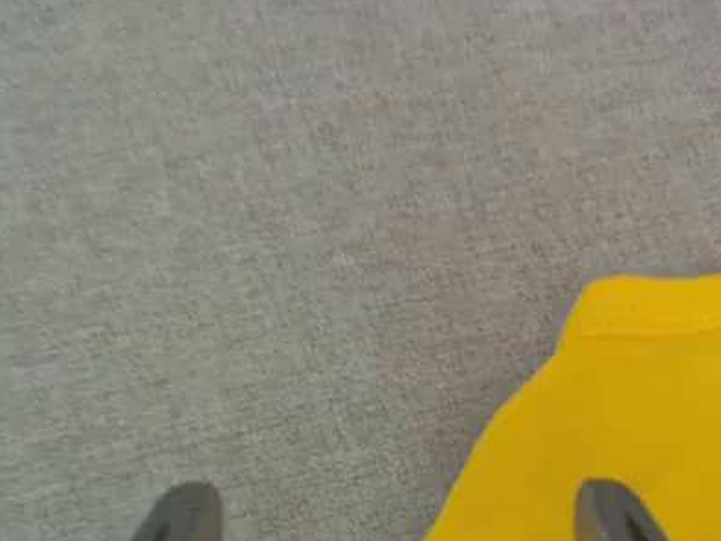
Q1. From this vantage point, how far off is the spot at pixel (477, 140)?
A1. I'd say 17.4 centimeters.

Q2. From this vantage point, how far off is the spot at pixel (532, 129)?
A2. I'd say 17.5 centimeters.

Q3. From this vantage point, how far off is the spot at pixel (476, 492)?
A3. I'd say 14.2 centimeters.

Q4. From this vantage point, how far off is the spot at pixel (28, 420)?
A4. I'd say 15.0 centimeters.

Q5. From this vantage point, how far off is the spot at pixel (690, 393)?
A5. I'd say 14.7 centimeters.

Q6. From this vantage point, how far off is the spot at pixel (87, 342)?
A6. I'd say 15.5 centimeters.

